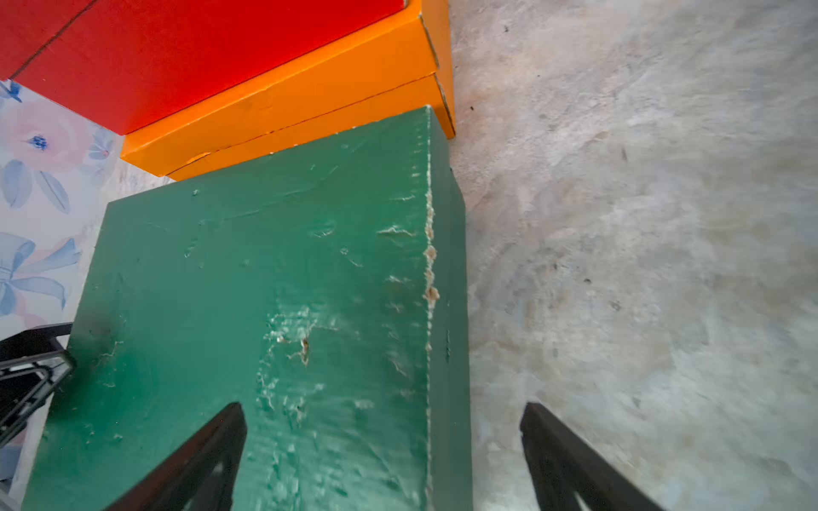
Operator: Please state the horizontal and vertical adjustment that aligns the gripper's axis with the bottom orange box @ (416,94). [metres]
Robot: Right by 0.017 m, then up by 0.093 m.
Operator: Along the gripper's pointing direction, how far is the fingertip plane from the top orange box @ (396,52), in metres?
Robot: 0.164 m.
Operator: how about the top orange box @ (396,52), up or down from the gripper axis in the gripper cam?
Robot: Up.
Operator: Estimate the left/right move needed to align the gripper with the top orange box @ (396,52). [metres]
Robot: Right by 0.002 m.
